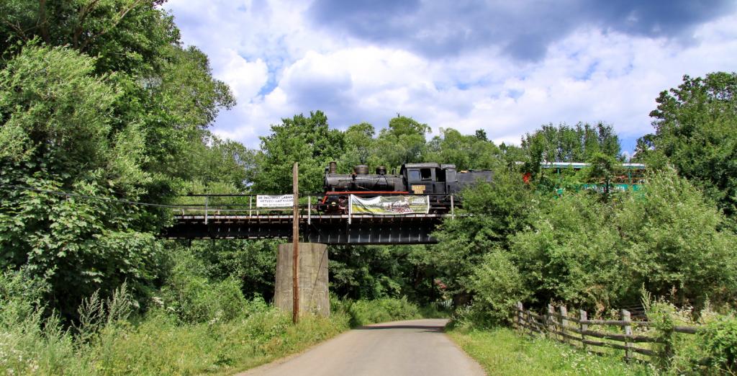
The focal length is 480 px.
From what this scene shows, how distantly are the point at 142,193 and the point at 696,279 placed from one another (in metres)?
19.5

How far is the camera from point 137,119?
61.2 ft

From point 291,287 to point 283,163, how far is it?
76.1ft

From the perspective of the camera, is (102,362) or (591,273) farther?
(591,273)

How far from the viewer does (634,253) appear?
16.0m

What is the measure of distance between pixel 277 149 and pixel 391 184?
61.6ft

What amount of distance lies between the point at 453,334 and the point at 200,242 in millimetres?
22706

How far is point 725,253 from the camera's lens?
15.2 metres

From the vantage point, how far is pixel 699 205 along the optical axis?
19.2m

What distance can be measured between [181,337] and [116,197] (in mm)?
6484

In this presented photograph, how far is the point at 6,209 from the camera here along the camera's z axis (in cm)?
1409

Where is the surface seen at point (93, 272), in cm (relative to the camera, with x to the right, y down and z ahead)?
(-849, 262, 1481)

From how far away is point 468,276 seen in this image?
2361 cm

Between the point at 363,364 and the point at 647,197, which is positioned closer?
the point at 363,364

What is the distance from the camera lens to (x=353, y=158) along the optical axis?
52.9 meters

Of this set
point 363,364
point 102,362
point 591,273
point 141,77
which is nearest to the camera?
point 102,362

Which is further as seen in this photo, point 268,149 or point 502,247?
point 268,149

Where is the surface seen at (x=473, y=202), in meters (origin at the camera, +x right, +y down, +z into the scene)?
(5.70, 0.80, 25.89)

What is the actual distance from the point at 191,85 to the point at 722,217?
38.5 metres

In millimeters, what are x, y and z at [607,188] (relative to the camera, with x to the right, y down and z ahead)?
(14500, 22, 29016)

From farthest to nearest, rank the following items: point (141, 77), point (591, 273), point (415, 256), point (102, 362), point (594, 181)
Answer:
point (415, 256) → point (594, 181) → point (141, 77) → point (591, 273) → point (102, 362)

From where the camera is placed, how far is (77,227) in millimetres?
14242

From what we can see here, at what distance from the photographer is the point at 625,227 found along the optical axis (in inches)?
736
